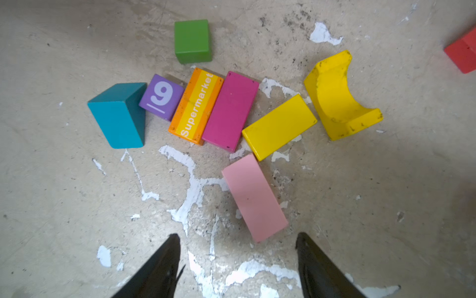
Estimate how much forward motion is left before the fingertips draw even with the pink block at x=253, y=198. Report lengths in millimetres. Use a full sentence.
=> The approach-axis offset between the TCP and the pink block at x=253, y=198 is 41 mm.
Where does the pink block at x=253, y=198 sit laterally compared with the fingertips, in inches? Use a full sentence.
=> The left/right gap between the gripper fingers and the pink block at x=253, y=198 measures 0.6 in right.
